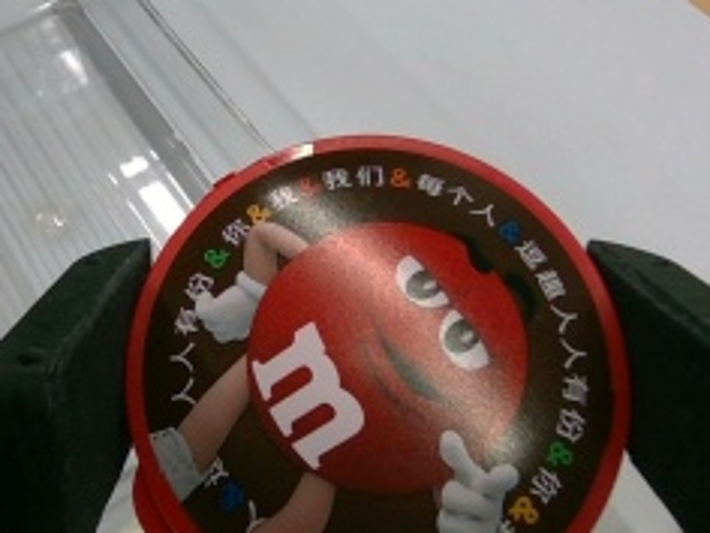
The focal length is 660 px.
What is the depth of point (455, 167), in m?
0.08
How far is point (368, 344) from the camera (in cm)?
7.2
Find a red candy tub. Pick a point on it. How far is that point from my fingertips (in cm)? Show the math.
Where the fingertips would meet: pixel (363, 278), depth ≈ 11.2 cm
Red candy tub: pixel (374, 377), depth ≈ 7.1 cm
Ahead = object depth − fingertip depth = 7.1 − 11.2 = -4.1 cm
Right of the fingertips ≈ -0.2 cm
Down from the fingertips ≈ 0.8 cm
Distance = √(ahead² + right² + down²) = √((-4.1)² + (-0.2)² + 0.8²) = 4.2 cm
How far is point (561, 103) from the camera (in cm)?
35.0
